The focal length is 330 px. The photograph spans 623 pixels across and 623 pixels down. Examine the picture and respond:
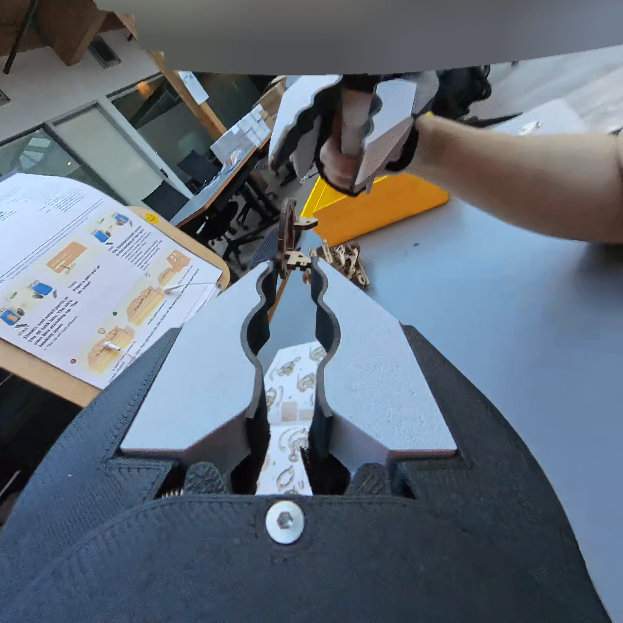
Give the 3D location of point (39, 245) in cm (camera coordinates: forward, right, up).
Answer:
(46.4, -40.7, 10.1)

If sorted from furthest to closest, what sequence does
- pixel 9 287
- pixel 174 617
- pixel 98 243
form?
pixel 98 243 → pixel 9 287 → pixel 174 617

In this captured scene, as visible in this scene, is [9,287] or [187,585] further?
[9,287]

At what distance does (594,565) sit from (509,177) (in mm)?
308

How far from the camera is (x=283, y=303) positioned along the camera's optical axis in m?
0.709

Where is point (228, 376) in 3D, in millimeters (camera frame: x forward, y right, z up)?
(80, -21, -15)

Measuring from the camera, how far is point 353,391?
0.255ft

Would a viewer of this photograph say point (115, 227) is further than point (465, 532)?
Yes

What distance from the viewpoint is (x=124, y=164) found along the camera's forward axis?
4678mm

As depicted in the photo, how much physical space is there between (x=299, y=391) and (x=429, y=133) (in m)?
0.356

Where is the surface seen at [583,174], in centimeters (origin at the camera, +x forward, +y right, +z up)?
(30.3, 24.3, 12.5)

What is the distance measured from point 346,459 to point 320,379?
1.8 centimetres

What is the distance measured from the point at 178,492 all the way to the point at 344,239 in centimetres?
70.2

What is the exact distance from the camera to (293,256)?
147 mm

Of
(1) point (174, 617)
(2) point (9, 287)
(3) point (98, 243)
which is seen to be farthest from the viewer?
(3) point (98, 243)

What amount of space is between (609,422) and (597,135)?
0.255 metres

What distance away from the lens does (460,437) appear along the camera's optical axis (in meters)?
0.069

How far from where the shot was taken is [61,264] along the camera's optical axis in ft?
1.538

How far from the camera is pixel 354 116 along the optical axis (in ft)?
0.810

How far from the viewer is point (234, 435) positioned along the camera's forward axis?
0.231ft

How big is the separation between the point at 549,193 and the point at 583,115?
2.140 meters

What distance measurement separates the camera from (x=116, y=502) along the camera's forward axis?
0.186ft

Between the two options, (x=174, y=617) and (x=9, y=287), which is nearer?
(x=174, y=617)
